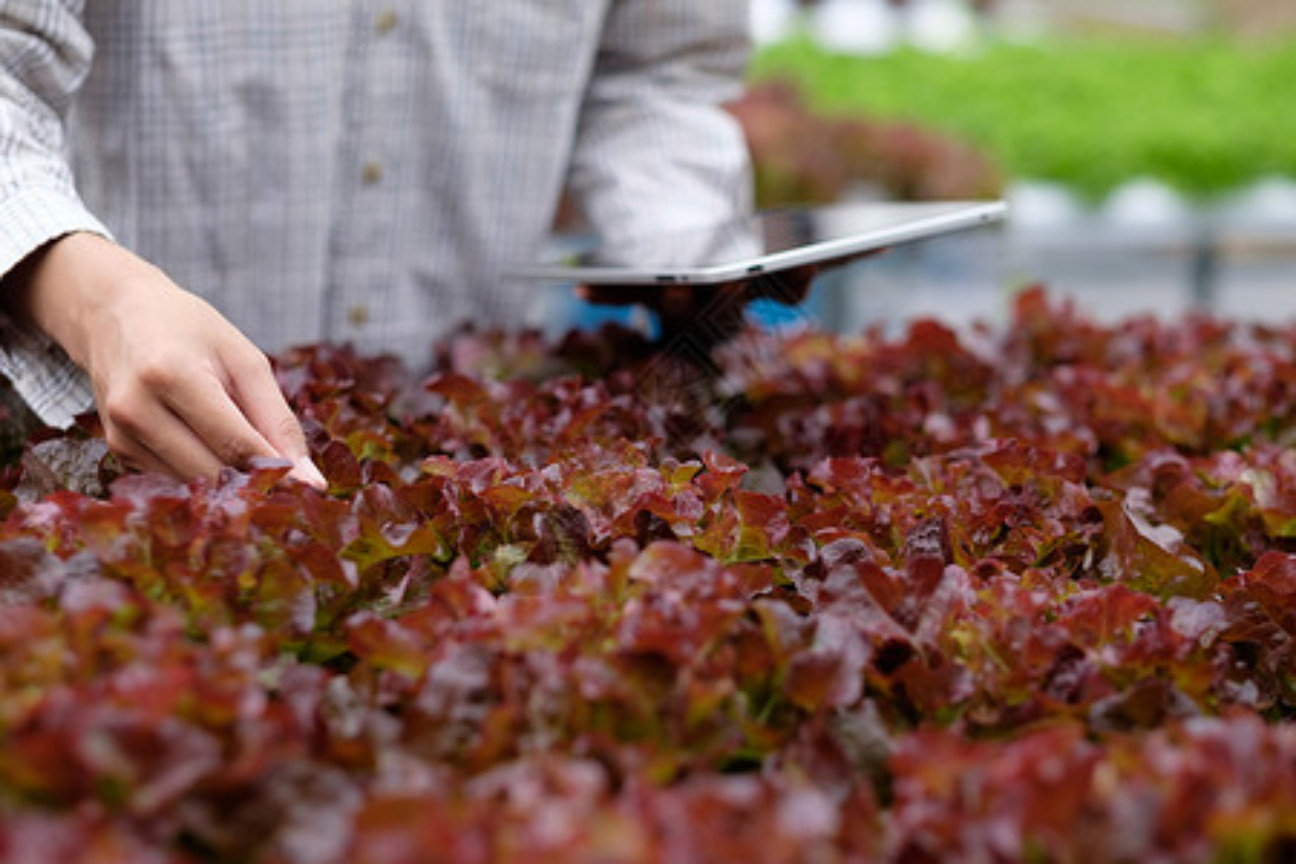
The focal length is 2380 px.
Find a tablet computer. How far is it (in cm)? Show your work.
Location: (764, 243)
Opposite edges: (516, 272), (1006, 208)
Apparent size = √((1006 - 516)² + (272 - 208)²) = 494 px
Physical size ≈ 24.0 cm
Depth = focal length · physical size / apparent size = 2380 · 24.0 / 494 = 115.6 cm
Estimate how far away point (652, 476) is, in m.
0.933
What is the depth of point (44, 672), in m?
0.729
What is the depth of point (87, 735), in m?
0.683
